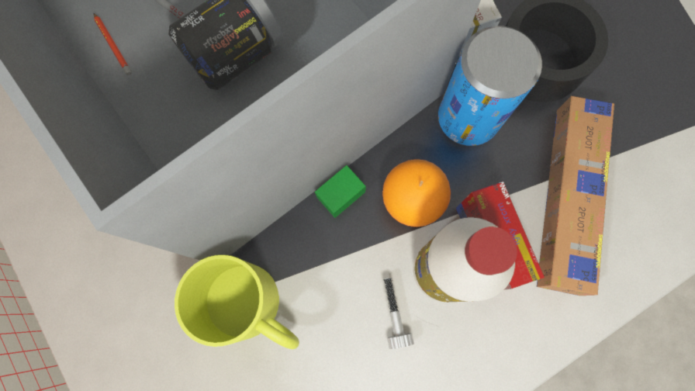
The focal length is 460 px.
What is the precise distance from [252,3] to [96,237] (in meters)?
0.28

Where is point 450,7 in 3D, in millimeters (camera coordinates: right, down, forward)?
(72, -131, 323)

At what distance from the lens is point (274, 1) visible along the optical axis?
53.3 cm

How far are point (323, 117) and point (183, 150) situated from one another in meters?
0.22

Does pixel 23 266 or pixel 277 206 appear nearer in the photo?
pixel 277 206

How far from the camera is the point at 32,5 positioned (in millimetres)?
493

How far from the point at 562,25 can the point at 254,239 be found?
0.40m

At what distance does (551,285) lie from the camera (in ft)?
1.38

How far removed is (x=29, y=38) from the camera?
0.38m

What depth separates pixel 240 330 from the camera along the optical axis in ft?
1.47

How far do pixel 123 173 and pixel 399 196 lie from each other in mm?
230

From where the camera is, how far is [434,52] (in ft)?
1.24

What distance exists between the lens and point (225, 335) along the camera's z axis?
43.7 cm

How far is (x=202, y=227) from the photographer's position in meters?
0.35

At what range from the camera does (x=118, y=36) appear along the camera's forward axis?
0.53m

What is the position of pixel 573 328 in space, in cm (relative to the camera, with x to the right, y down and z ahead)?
(21.7, 12.8, 44.5)

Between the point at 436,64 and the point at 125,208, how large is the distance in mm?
279

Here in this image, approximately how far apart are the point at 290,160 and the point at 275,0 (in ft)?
0.87

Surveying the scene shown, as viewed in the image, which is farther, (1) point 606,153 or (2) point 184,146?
(2) point 184,146

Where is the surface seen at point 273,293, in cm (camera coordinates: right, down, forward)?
(-6.9, 9.1, 42.9)
